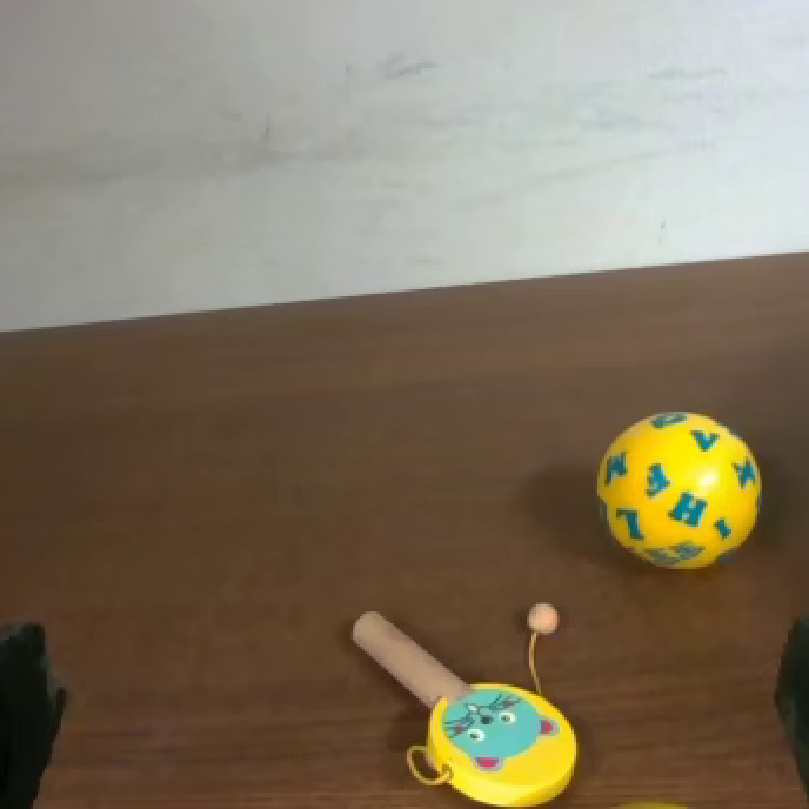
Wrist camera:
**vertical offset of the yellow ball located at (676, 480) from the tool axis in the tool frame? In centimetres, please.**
10.1 centimetres down.

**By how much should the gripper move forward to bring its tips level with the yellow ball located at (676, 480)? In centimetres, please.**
19.5 centimetres.

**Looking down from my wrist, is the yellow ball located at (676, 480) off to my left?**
no

